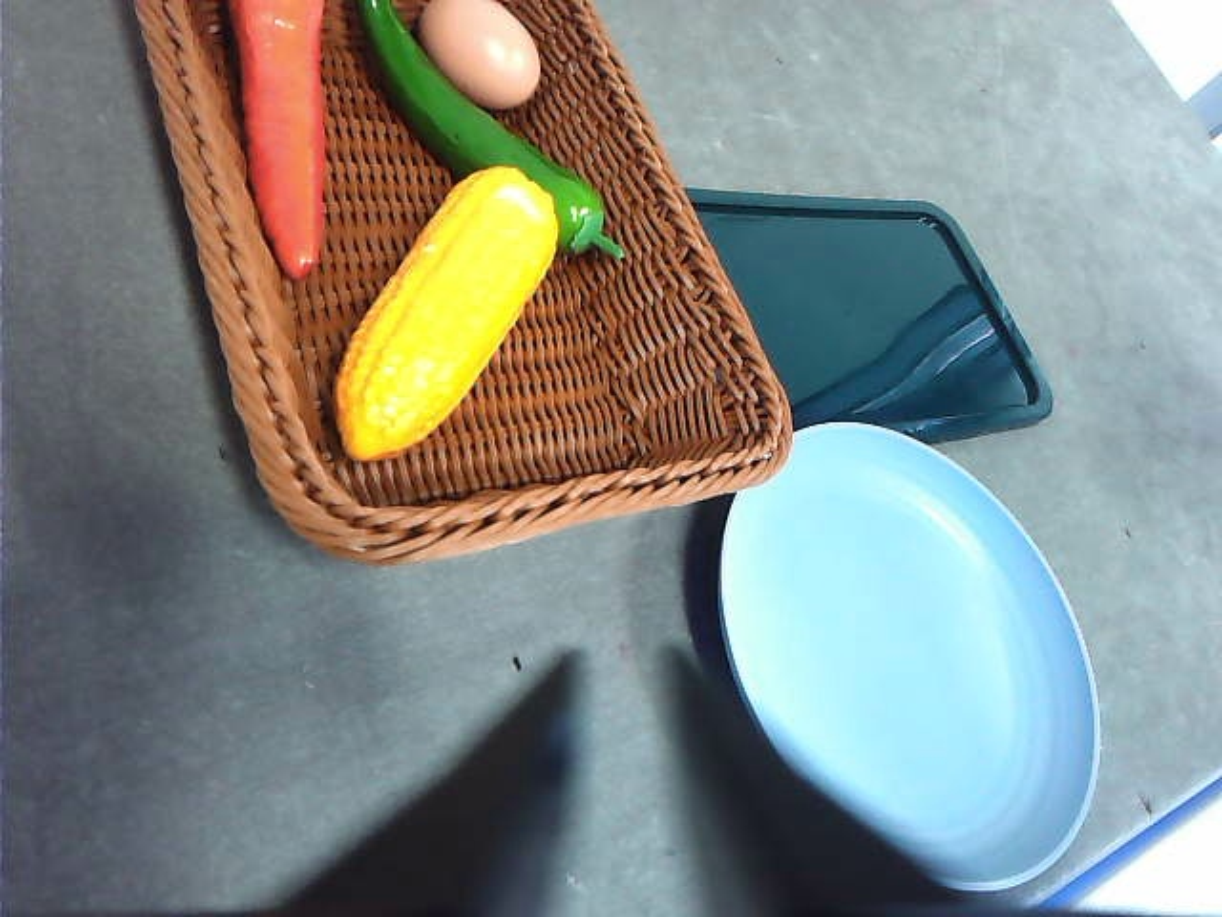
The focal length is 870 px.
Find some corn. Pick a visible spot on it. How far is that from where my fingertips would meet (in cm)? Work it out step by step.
Where the fingertips would meet: at (632, 668), depth ≈ 12.3 cm
Corn: at (430, 333), depth ≈ 29.5 cm
Ahead = object depth − fingertip depth = 29.5 − 12.3 = 17.2 cm
Right of the fingertips ≈ -6.7 cm
Down from the fingertips ≈ -7.3 cm
Total distance = √(ahead² + right² + down²) = √(17.2² + (-6.7)² + (-7.3)²) = 19.8 cm
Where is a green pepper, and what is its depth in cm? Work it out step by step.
Pixel: (455, 128)
Edge pixels: (451, 169), (497, 120)
Apparent span = √((497 − 451)² + (169 − 120)²) = 67 px
Physical span ≈ 2.9 cm
Depth = focal length × physical span ÷ apparent span = 870 × 2.9 ÷ 67 = 37.7 cm
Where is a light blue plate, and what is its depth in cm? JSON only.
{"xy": [909, 660], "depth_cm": 39.7}
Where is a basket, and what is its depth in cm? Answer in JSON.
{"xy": [631, 396], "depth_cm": 37.4}
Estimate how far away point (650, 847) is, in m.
0.305
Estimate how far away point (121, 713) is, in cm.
25.4
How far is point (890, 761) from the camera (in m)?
0.365
